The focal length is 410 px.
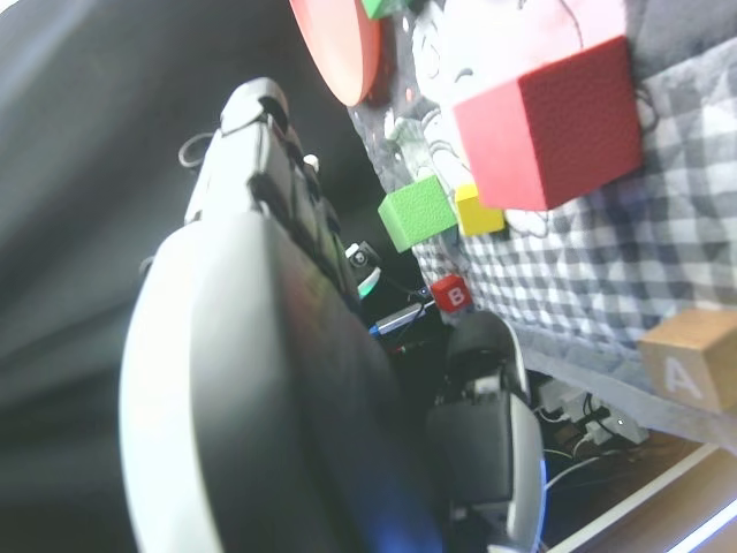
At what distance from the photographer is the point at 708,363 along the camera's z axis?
0.450 ft

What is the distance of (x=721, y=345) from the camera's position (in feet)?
0.451

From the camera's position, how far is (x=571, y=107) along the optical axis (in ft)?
0.457

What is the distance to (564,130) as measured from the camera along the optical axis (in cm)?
14.1

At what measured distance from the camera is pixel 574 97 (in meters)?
0.138

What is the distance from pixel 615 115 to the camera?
14.5 cm

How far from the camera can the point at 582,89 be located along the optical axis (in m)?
0.138

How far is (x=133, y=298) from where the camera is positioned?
0.608 m
